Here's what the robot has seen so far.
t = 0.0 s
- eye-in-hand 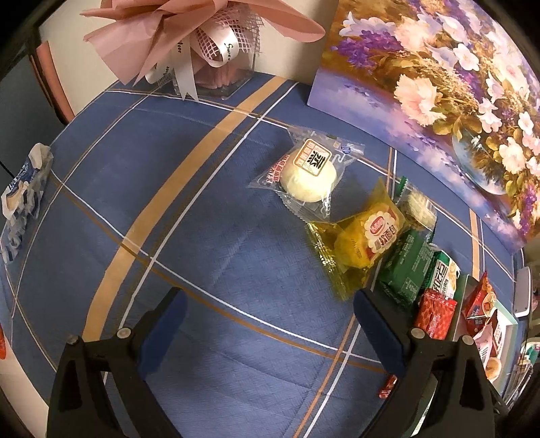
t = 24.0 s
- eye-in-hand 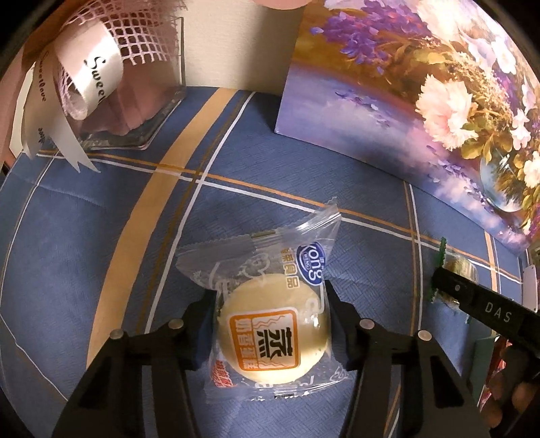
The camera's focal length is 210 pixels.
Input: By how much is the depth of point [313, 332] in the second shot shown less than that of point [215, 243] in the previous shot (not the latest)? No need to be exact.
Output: 102 millimetres
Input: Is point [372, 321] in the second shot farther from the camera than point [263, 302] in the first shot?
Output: no
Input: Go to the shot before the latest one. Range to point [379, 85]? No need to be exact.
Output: ~204 millimetres
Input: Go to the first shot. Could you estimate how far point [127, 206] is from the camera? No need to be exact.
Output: ~191 millimetres
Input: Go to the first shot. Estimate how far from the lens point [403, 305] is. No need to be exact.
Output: ~163 millimetres
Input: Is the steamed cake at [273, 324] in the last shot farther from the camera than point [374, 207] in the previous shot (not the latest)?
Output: no
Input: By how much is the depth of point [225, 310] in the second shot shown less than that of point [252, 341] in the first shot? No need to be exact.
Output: 67 millimetres
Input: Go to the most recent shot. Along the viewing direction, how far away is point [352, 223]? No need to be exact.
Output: ~156 millimetres
